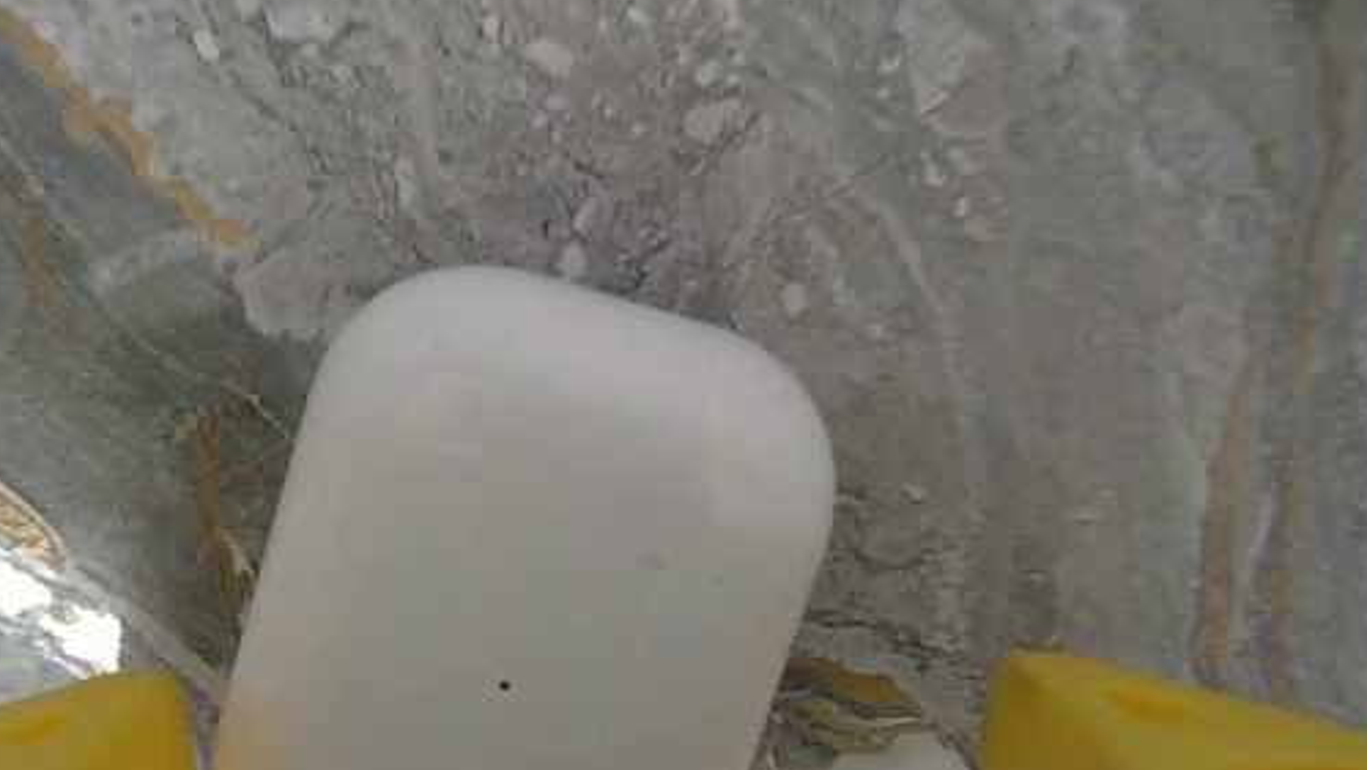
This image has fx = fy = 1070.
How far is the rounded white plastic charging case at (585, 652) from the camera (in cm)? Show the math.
Real size ≈ 4.1 cm
Edge pixels: (266, 553), (768, 709)
Size in pixels = √((768 − 266)² + (709 − 553)²) = 526 px
Distance from the camera = focal length × real size / size in pixels = 1070 × 4.1 / 526 = 8.3 cm
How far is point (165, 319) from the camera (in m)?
0.100
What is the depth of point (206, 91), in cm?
9.7
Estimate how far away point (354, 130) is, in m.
0.098
